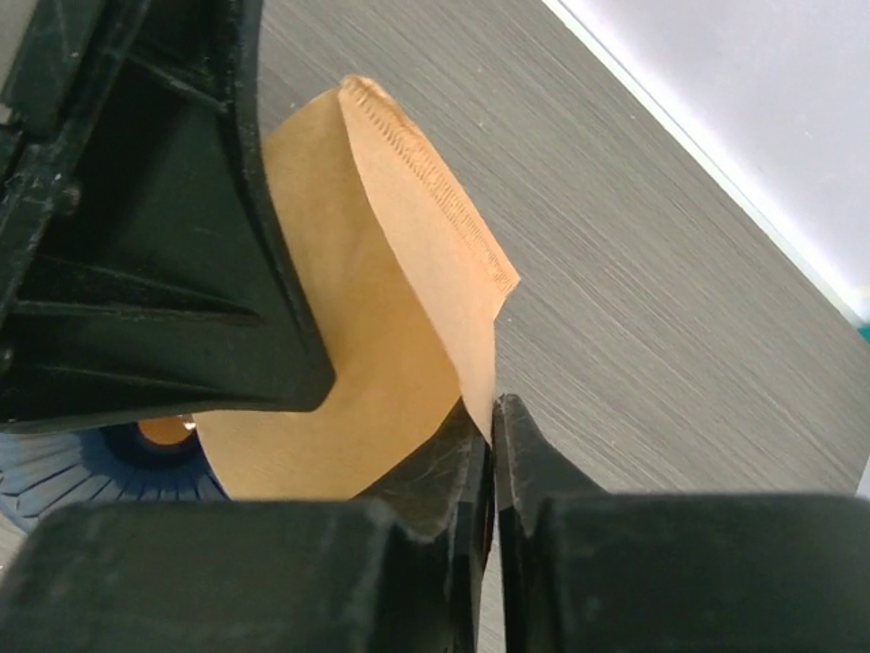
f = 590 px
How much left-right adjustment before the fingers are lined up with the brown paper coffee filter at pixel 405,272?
1.9 cm left
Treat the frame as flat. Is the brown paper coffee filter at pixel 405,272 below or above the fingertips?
above
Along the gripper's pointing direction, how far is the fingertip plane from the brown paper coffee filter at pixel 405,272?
1.7 cm
